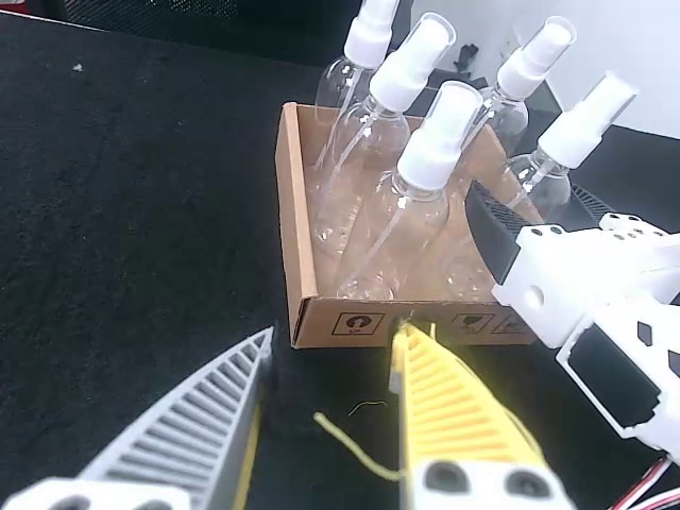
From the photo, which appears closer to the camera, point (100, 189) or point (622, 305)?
point (622, 305)

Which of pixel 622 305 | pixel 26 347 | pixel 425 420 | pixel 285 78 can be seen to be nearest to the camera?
pixel 425 420

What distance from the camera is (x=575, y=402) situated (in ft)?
0.94

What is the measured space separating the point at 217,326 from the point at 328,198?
11.2 centimetres

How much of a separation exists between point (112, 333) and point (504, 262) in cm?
20.1

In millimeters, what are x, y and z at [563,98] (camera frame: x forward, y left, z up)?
(1249, -606, 389)

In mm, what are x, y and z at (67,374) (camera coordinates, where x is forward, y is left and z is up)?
(238, 128, -62)

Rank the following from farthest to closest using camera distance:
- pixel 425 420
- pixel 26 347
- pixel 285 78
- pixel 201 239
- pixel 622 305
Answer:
1. pixel 285 78
2. pixel 201 239
3. pixel 26 347
4. pixel 622 305
5. pixel 425 420

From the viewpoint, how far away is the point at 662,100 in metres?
0.94

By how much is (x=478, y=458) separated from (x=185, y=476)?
0.05m

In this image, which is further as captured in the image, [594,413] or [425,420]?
[594,413]

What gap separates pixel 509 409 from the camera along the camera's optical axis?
27.4 centimetres

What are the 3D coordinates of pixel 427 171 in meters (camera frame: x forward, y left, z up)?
(0.209, -0.043, 0.034)

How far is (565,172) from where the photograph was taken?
24.0 cm

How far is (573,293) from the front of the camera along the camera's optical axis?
0.19 m

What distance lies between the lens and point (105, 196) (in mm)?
311

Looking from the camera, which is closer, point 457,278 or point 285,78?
point 457,278

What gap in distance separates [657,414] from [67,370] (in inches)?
9.87

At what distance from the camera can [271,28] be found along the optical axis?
0.64m

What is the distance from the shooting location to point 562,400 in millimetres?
284

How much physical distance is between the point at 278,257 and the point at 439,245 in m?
0.12

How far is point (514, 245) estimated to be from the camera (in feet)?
0.70

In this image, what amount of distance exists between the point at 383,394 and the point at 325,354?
0.125 ft
